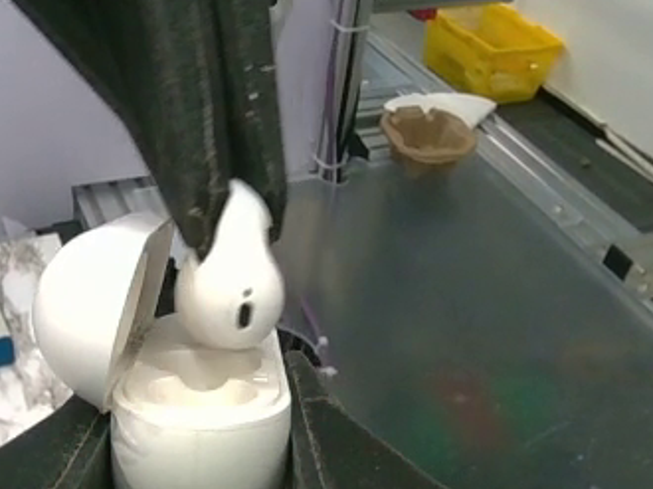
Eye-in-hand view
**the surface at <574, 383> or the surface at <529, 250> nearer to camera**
The surface at <574, 383>

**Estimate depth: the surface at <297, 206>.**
877 millimetres

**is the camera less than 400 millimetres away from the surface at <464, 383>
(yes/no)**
No

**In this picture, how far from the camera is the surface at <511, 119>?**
2822 millimetres

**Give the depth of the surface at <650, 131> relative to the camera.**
2606 millimetres

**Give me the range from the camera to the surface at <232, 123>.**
109 millimetres

